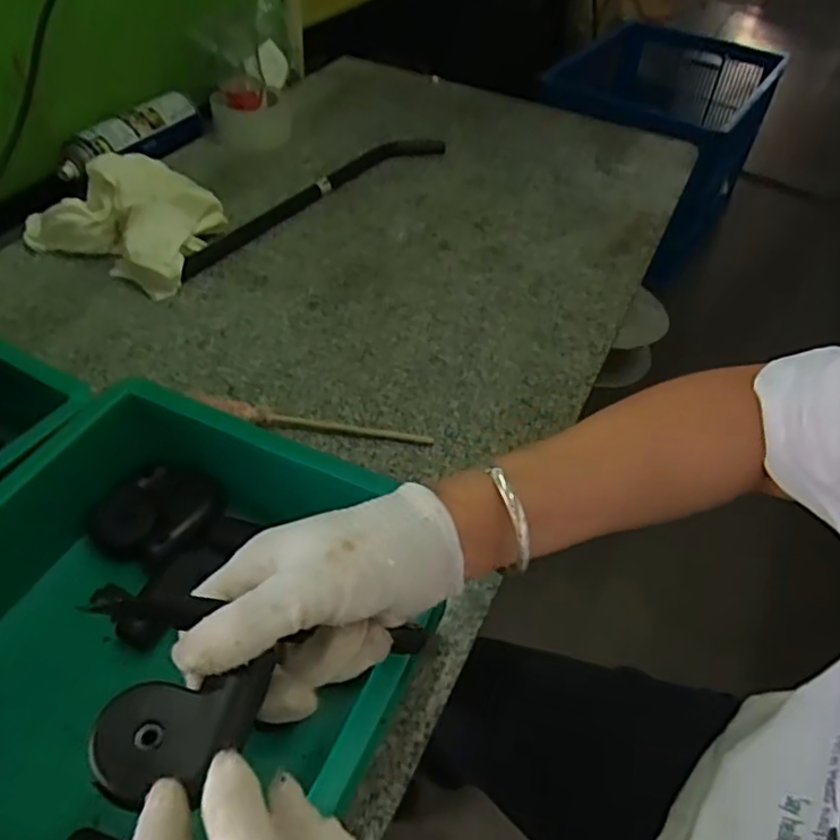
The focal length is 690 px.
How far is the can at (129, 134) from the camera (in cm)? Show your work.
Edge pixels: (57, 172), (197, 110)
Actual size ≈ 19.2 cm
Size in pixels = √((197 − 57)² + (172 − 110)²) = 153 px
Distance = focal length × actual size / size in pixels = 690 × 19.2 / 153 = 86.6 cm
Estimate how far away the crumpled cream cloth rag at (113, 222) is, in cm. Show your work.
Edge pixels: (25, 220), (180, 284)
Actual size ≈ 17.4 cm
Size in pixels = √((180 − 25)² + (284 − 220)²) = 168 px
Distance = focal length × actual size / size in pixels = 690 × 17.4 / 168 = 71.5 cm
